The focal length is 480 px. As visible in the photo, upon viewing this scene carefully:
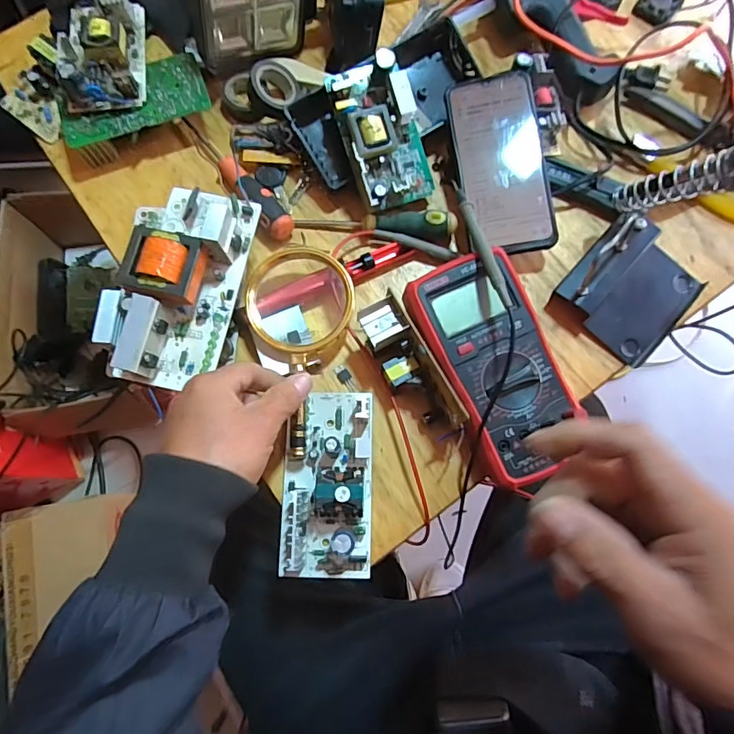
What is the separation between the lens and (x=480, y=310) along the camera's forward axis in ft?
1.28

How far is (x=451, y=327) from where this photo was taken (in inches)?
15.09

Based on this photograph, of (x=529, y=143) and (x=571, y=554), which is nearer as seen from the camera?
(x=571, y=554)

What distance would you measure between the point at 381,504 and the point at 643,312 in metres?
0.29

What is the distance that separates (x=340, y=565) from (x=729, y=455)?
0.93m

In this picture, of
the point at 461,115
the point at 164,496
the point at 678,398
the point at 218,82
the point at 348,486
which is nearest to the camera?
the point at 164,496

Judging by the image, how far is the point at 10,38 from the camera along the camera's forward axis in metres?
0.50

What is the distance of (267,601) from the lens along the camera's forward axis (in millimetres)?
451

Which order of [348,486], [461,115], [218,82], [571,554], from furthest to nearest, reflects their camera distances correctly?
[218,82]
[461,115]
[348,486]
[571,554]

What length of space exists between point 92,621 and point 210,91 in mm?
470

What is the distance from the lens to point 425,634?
479mm

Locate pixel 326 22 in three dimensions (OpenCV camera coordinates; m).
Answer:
(-0.041, -0.353, 0.494)

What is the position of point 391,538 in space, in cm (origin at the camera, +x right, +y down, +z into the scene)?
(2.0, 13.9, 39.0)

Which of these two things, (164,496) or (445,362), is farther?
(445,362)

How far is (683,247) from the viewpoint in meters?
0.45

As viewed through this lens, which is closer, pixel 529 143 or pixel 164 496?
pixel 164 496

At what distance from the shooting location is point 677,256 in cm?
44.6

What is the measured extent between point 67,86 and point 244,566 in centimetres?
46.1

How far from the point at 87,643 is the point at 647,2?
72.5cm

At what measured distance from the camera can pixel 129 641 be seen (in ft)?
0.77

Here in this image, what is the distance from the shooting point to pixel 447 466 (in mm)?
404

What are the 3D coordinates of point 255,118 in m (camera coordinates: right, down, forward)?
(-0.110, -0.245, 0.476)

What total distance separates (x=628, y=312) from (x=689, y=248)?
0.09 m
